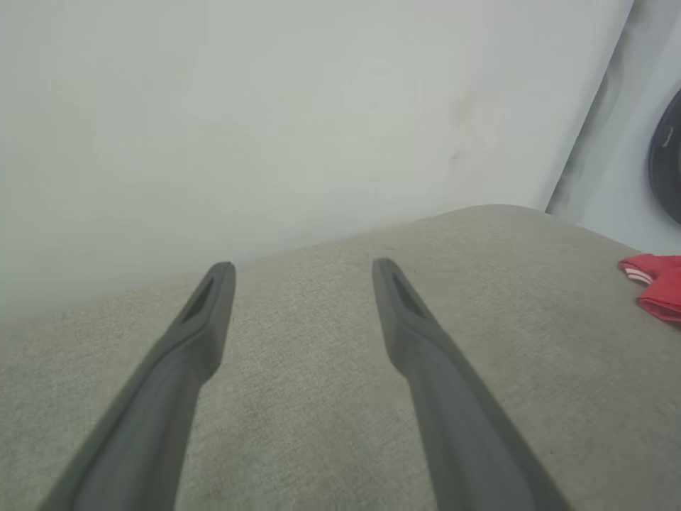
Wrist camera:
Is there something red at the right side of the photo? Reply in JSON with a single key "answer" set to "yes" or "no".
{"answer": "yes"}
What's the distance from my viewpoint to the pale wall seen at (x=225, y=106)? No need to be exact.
41 centimetres
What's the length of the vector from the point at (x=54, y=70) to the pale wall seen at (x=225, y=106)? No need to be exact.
17 centimetres
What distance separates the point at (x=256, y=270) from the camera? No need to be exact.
33 centimetres
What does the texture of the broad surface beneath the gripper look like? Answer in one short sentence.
It looks finely speckled and slightly rough, like fabric or carpet.
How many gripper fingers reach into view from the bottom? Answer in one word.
Two
